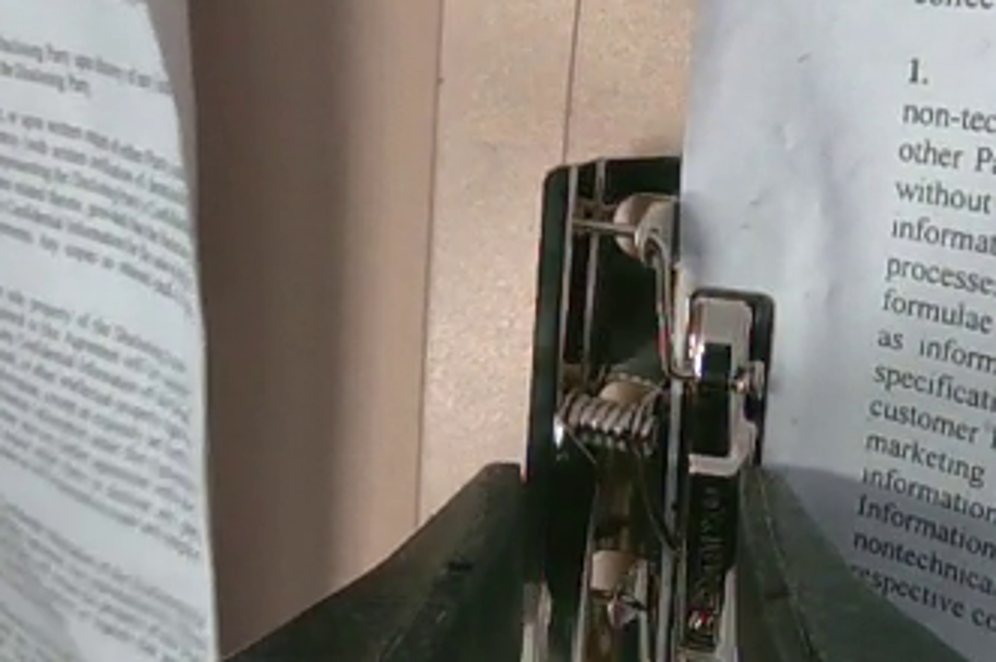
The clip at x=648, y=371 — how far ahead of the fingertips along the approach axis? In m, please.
0.01 m
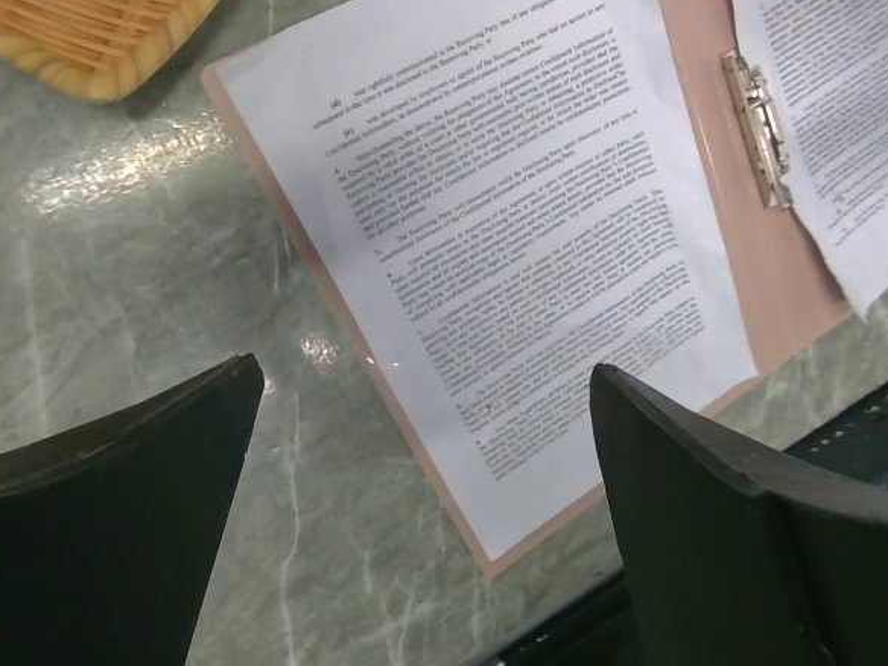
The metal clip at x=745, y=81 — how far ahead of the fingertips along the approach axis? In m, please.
0.24 m
